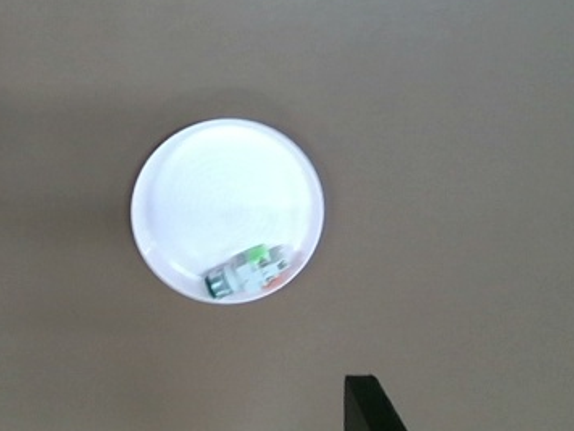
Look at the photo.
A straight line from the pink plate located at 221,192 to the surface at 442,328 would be two hundred seventy millimetres long.
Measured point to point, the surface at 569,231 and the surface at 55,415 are five hundred sixty-six millimetres apart.
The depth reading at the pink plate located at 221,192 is six hundred twelve millimetres.
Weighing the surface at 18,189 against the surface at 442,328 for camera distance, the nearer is the surface at 18,189.
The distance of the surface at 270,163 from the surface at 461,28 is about two hundred eighteen millimetres.
